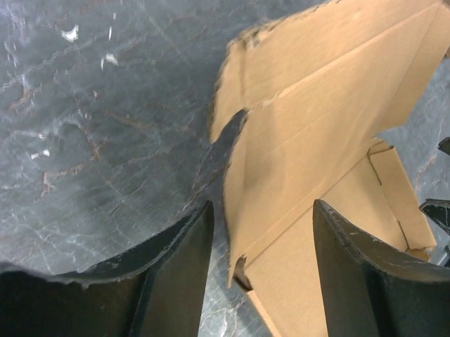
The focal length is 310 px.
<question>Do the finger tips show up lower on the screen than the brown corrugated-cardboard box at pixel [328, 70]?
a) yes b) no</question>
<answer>a) yes</answer>
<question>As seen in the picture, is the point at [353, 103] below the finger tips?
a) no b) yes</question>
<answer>a) no</answer>
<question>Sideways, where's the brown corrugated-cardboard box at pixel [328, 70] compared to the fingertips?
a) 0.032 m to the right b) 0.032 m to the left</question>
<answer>a) 0.032 m to the right</answer>
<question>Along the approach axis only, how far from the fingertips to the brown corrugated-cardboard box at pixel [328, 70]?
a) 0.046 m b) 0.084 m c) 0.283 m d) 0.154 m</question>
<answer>a) 0.046 m</answer>
